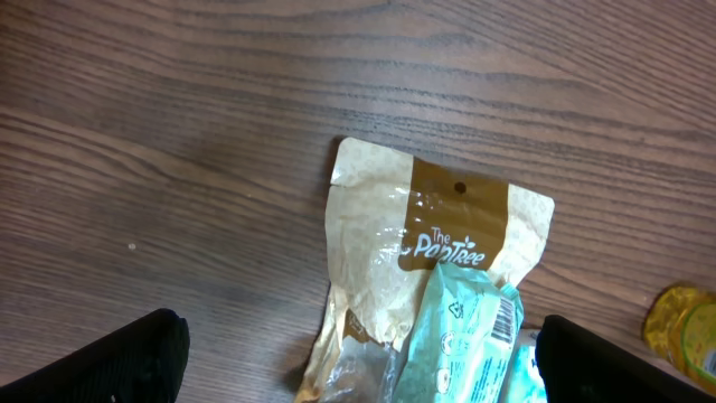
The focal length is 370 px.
**Question:** How much lateral travel brings the tool tip in line with the teal packet seen at [471, 315] (centimeters)? A rough figure will do. Use signs: + is right.
**Answer:** 6

**Question:** What is the lateral distance, with direction, from the gripper tips to the cream-and-brown snack bag seen at [416, 213] (centimeters)? A rough figure will do. Positive means right.
**Answer:** 3

**Question:** how far in front of the tool tip is the cream-and-brown snack bag seen at [416, 213], along the approach
In centimeters, please. A rough figure will do.
**Answer:** 11

**Question:** How far in the gripper's pointing direction does the teal packet seen at [471, 315] lie beyond the fingertips (centimeters)? A rough figure will do.
**Answer:** 8

